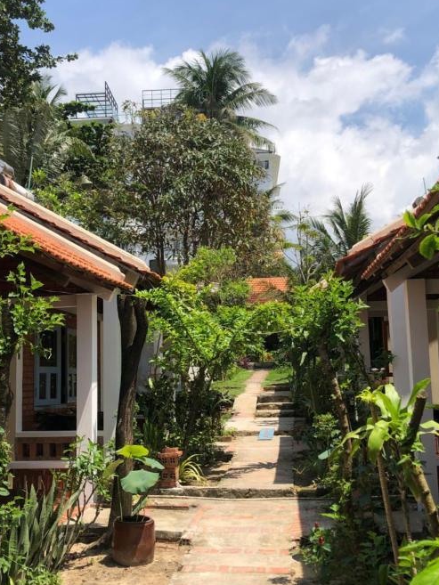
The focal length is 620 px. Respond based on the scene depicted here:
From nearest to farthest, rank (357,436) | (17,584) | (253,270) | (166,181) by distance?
(357,436) → (17,584) → (166,181) → (253,270)

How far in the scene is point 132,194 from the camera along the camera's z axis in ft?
59.2

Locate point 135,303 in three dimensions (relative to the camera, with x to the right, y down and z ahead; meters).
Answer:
(-0.90, 0.12, 6.71)

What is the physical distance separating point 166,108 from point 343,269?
44.3ft

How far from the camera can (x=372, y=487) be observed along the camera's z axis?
498 cm

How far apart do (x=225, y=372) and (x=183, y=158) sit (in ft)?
27.9

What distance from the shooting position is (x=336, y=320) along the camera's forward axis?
5.87 m

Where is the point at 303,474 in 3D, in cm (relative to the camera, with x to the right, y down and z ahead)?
(126, 273, 932)

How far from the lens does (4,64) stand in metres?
18.3

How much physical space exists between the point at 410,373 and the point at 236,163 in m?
12.0

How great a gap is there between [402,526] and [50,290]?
491 cm

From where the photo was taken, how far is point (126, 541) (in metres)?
5.74

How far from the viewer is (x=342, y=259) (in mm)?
9087

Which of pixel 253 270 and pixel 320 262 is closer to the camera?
pixel 253 270

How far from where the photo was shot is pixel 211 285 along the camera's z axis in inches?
464

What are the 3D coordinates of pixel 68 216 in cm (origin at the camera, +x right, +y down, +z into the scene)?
(-406, -203, 1666)

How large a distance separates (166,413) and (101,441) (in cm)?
133

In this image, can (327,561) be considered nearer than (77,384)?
Yes

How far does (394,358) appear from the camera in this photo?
814cm

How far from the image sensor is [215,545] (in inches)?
245

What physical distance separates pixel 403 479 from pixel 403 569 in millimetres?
730

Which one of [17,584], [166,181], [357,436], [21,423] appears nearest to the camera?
[357,436]
